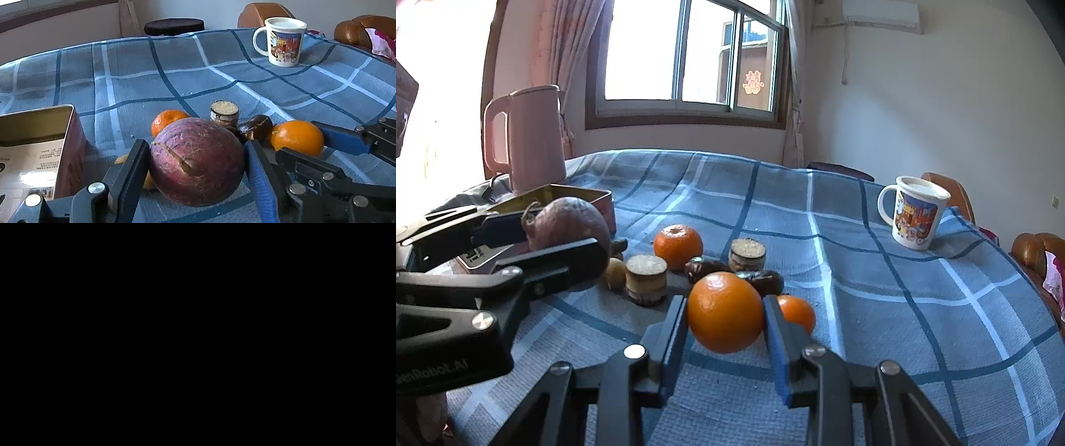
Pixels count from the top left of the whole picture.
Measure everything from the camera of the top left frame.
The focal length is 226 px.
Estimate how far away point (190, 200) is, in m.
0.10
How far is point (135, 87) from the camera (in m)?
0.37
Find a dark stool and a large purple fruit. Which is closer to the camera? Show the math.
Dark stool: at (175, 26), depth ≈ 210.9 cm
Large purple fruit: at (197, 161), depth ≈ 9.3 cm
Comparison: 9.3 < 210.9
Closer: large purple fruit
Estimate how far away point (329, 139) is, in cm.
15.2
